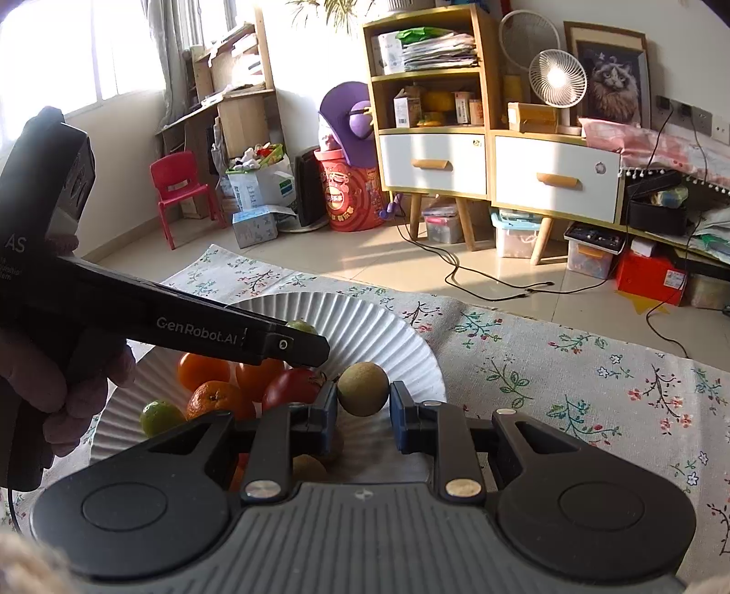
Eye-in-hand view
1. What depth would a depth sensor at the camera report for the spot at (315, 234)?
1410 millimetres.
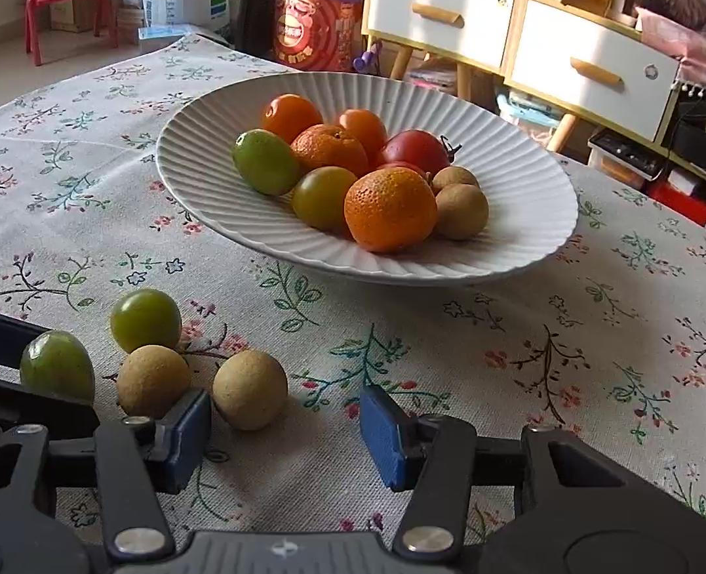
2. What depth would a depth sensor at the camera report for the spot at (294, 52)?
1302 millimetres.
